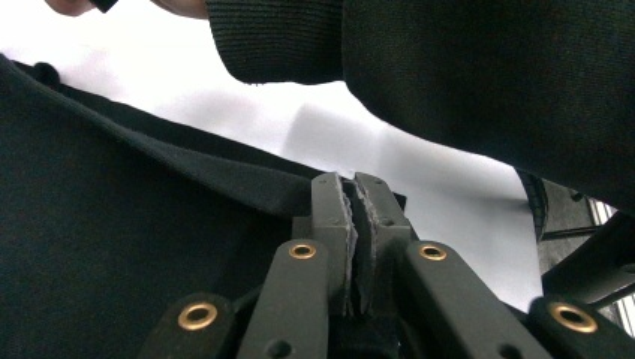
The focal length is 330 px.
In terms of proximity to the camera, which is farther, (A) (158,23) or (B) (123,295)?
(A) (158,23)

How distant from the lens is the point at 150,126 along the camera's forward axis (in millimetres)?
187

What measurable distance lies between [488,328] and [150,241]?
14.2 cm

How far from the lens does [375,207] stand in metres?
0.089

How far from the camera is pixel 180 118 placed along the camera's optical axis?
0.196 metres

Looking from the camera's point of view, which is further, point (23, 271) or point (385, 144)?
point (385, 144)

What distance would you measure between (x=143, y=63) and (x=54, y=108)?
0.062 m

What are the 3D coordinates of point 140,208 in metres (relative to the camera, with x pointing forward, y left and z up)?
(0.156, 0.085, -0.014)

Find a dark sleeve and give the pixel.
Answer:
[450,68]

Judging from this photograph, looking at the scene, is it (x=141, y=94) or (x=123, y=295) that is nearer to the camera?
(x=123, y=295)

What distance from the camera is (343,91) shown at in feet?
0.784

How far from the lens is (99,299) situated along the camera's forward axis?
0.433ft

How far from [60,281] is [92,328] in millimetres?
25

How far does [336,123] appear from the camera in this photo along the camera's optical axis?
8.64 inches

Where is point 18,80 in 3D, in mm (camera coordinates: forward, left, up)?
(175, 162, 54)

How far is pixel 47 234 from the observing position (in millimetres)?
141

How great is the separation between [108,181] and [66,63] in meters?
0.101

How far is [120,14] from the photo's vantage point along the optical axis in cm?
23.7
